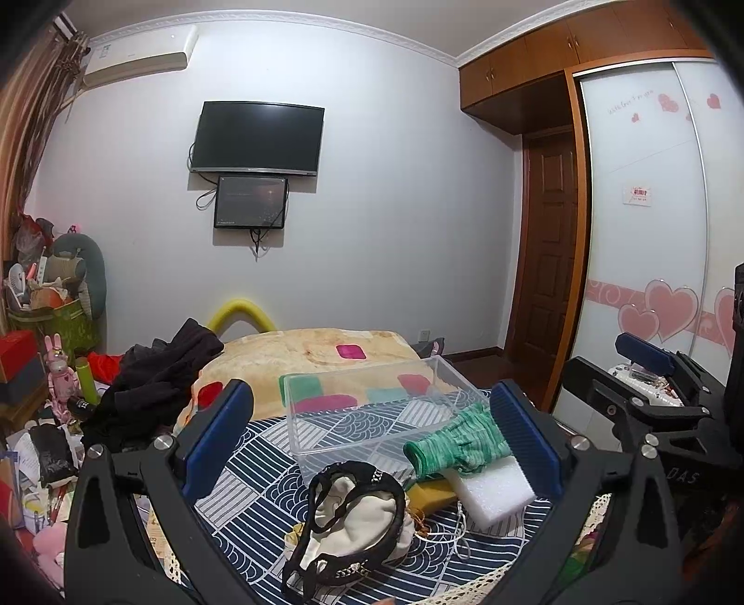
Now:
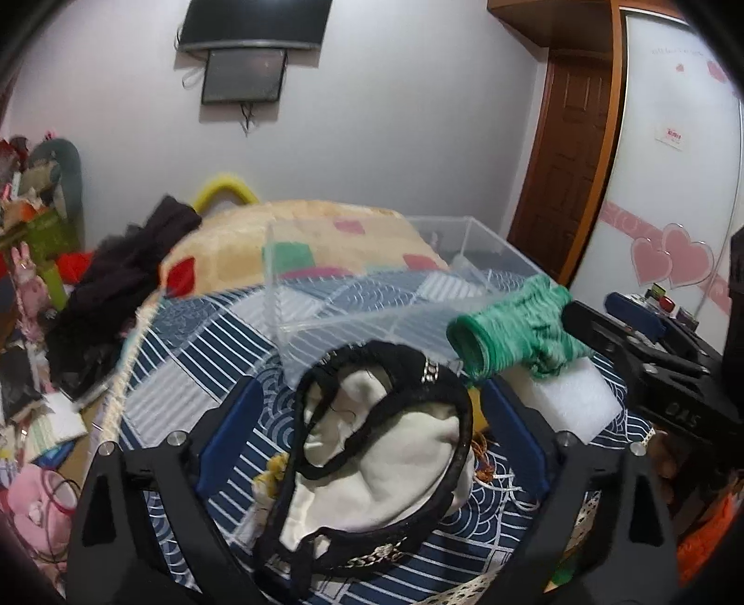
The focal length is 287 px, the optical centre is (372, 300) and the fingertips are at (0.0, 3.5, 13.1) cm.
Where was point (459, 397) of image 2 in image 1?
[394, 489]
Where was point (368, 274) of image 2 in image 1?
[363, 404]
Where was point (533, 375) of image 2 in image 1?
[460, 474]
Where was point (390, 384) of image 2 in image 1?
[356, 482]
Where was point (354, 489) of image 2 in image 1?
[341, 537]
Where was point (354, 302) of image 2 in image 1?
[349, 430]
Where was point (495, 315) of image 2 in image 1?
[433, 438]
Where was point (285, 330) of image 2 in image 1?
[303, 454]
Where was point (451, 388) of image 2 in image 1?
[389, 485]
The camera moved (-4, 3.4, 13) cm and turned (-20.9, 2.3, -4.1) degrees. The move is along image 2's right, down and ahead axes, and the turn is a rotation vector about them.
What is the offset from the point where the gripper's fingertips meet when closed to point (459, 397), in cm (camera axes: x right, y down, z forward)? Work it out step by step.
Match in image 1: (394, 489)
Lens distortion: noticeable, but triangulation still works here
With the camera's turn undone = (394, 489) rotated by (20.9, -2.3, 4.1) degrees = (372, 364)
Parallax in x = 372 - 459 = -87 px
Pixels from centre = 372 - 372 = 0 px
Depth = (focal length · move right - pixels from centre · move ahead) / parallax = (287 · (-4) - 0 · 13) / (-87) = (-1148 - 0) / (-87) = -1148 / (-87) = 13.2 cm
Right of the camera ≈ 4.3 cm
Down from the camera ≈ 4.8 cm
From the fingertips = (right, down, depth) - fingertips = (4.3, 4.8, 13.2) - (0.0, 3.5, 13.1) = (4.3, 1.3, 0.1) cm
Would closing now pinch that exact spot? maybe
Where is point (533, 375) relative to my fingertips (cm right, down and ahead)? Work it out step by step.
Match in image 1: (460, 474)
Lens distortion: too large to triangulate
Depth ≈ 16.7 cm
Right of the camera ≈ 10.9 cm
Down from the camera ≈ 5.1 cm
From the fingertips = (right, down, depth) - fingertips = (10.9, 5.1, 16.7) - (0.0, 3.5, 13.1) = (10.9, 1.6, 3.6) cm
Would closing now pinch that exact spot? no
